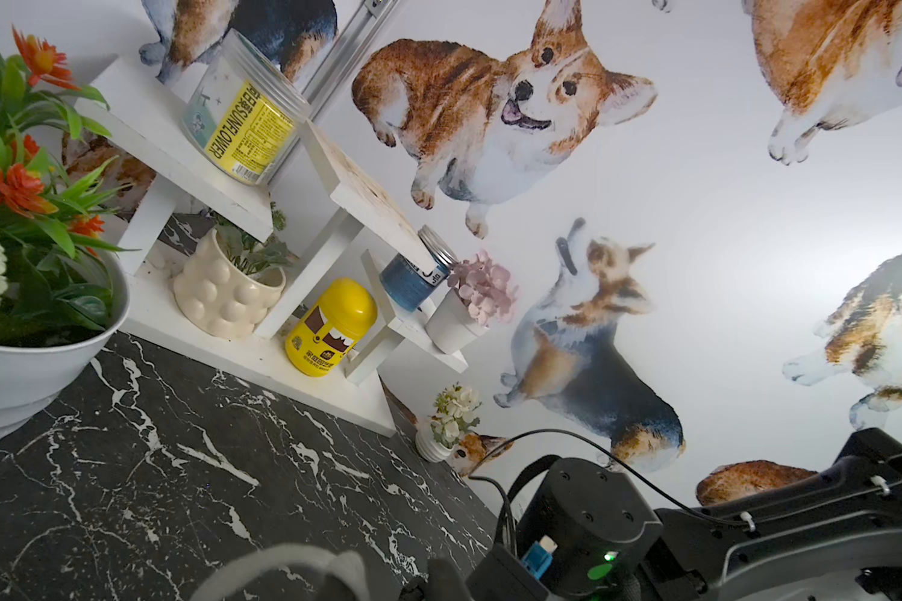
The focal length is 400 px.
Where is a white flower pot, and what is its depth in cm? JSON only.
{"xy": [452, 329], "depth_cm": 49.8}
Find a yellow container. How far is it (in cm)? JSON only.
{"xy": [339, 320], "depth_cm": 49.1}
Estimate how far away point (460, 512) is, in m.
0.635
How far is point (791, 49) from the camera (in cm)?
53.2
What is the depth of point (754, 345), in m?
0.621
